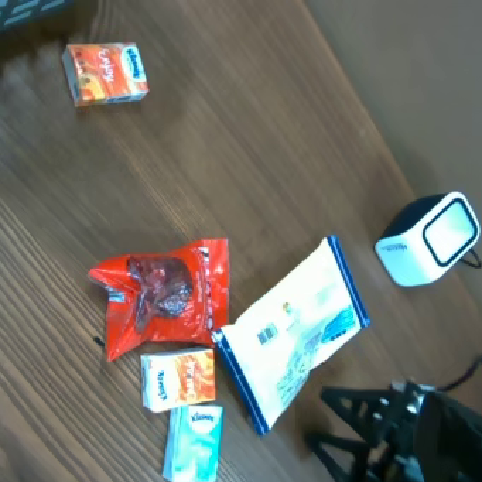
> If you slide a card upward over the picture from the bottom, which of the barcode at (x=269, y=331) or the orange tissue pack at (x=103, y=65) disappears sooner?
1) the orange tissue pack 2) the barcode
2
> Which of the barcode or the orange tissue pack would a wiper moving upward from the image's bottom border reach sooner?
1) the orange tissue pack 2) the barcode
2
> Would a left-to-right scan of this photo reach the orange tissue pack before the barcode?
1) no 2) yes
2
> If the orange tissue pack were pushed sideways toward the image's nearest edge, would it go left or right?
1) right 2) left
2
